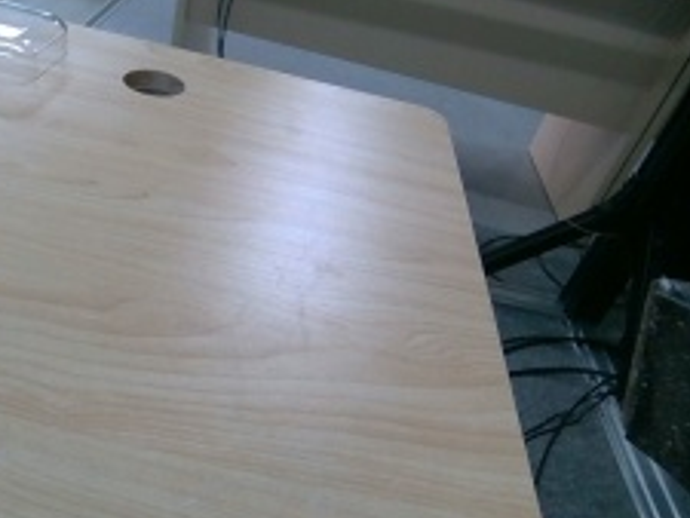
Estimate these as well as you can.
Point (501, 286) lies at roughly 1645mm from the camera.
Checking point (253, 458) against point (200, 332), the farther from the camera turns out to be point (200, 332).
Depth comparison of point (7, 271) and point (446, 213): the farther is point (446, 213).
The segment joining point (446, 213) and point (200, 332) has a length of 219mm.
The estimated depth of point (670, 403) from the camera is 90mm.
The distance between the lens and point (274, 360) is 315mm.
